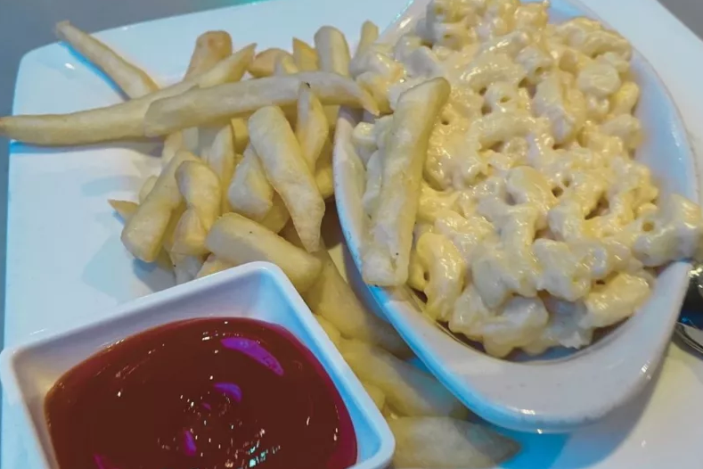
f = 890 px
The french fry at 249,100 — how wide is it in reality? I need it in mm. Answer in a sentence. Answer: Side to side, the width of the french fry at 249,100 is about 11 mm.
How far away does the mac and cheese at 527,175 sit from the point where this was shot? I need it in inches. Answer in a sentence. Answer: The mac and cheese at 527,175 is at a depth of 11.4 in.
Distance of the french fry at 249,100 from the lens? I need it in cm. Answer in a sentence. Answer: The z-distance from the camera to the french fry at 249,100 is 31.7 cm.
